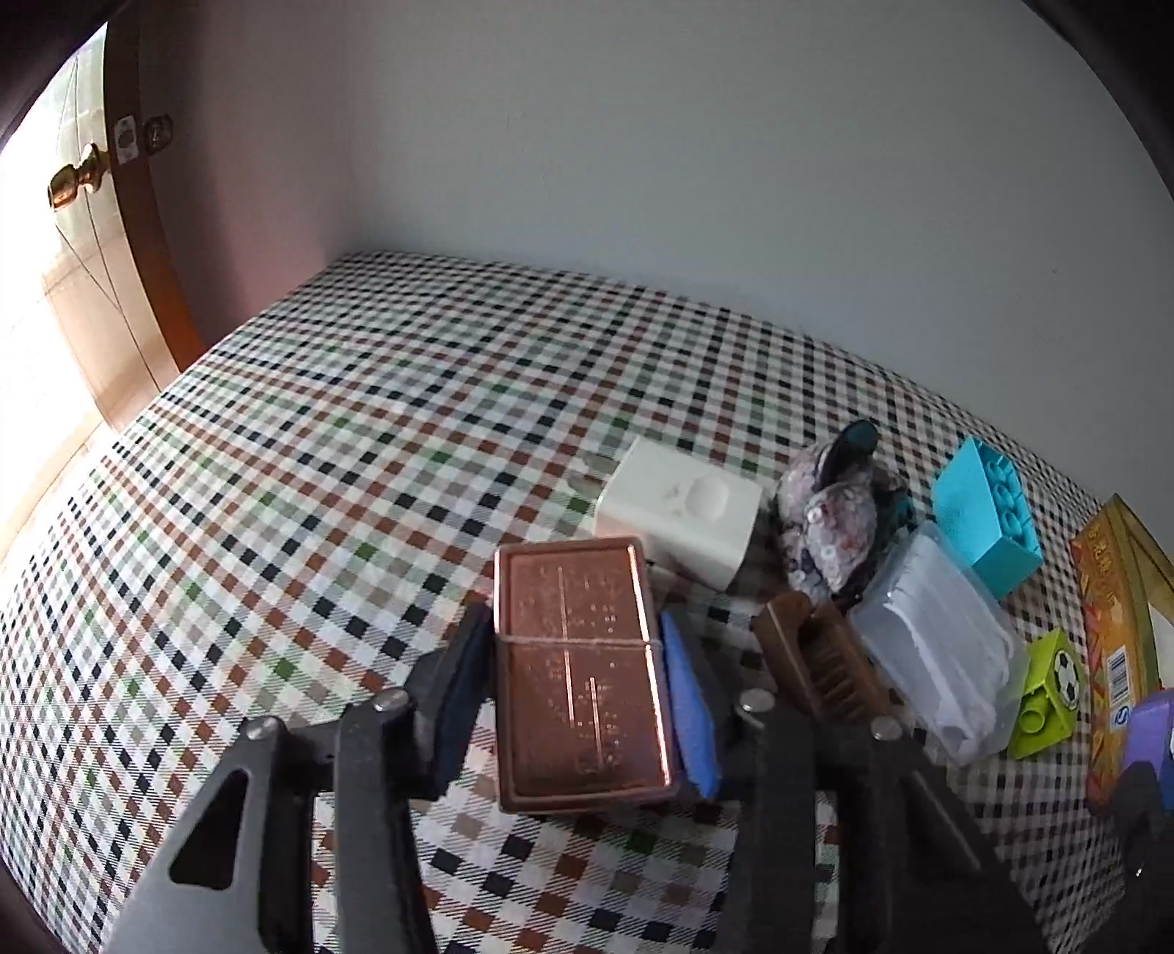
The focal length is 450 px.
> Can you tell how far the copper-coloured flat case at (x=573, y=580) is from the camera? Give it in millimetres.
Along the camera's viewing axis, the copper-coloured flat case at (x=573, y=580) is 118 mm out.
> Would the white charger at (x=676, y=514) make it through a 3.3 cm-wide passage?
no
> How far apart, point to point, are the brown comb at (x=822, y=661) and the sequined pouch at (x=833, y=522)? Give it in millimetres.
In the real scene, the brown comb at (x=822, y=661) and the sequined pouch at (x=833, y=522) are separated by 40 mm, point to point.
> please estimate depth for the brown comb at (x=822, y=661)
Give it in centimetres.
The camera sees the brown comb at (x=822, y=661) at a depth of 10.5 cm.
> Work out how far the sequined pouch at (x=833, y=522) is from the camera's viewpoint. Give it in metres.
The camera is separated from the sequined pouch at (x=833, y=522) by 0.115 m.
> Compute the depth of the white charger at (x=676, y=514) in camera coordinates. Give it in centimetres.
Along the camera's viewing axis, the white charger at (x=676, y=514) is 12.6 cm out.
